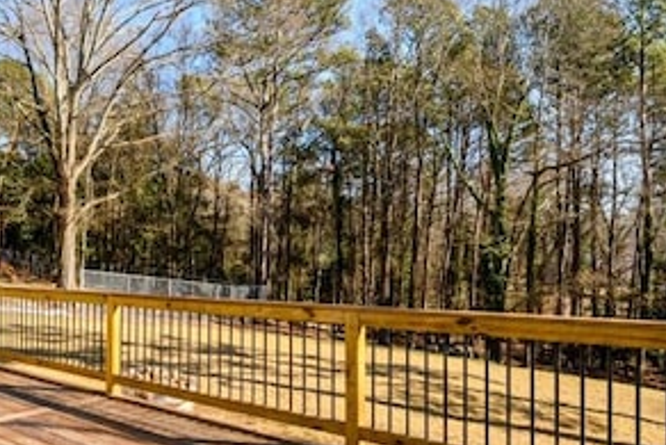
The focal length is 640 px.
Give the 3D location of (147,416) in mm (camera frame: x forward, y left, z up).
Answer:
(4371, 1345, -1402)

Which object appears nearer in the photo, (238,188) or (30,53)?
(30,53)

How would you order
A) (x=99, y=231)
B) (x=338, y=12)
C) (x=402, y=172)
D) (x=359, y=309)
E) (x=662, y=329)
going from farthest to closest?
(x=99, y=231), (x=402, y=172), (x=338, y=12), (x=359, y=309), (x=662, y=329)

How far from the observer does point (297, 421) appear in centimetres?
389

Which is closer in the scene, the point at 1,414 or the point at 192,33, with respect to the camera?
the point at 1,414

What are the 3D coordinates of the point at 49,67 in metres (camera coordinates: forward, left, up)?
(11.80, 5.55, 3.05)

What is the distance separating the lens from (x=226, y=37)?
12813 millimetres

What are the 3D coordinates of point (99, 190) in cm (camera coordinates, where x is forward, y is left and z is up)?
(2791, 1076, 150)

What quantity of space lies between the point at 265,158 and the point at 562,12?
10.6 m

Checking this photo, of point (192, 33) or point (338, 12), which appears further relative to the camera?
point (338, 12)

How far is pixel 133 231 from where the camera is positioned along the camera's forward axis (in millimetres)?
30509

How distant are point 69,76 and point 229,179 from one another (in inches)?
695

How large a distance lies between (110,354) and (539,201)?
21248 mm

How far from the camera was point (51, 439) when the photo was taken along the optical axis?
3618 mm

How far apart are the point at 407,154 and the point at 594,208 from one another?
645 cm

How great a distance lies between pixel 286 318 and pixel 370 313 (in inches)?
22.4

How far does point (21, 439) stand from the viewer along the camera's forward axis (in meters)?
3.55

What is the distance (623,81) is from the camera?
21.3 m

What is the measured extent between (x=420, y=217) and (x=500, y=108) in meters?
6.31

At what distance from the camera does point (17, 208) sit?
26.3 m

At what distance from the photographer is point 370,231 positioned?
27103 millimetres

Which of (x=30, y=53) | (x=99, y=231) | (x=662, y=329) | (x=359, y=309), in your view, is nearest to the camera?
(x=662, y=329)

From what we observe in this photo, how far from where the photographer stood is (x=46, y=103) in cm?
1195
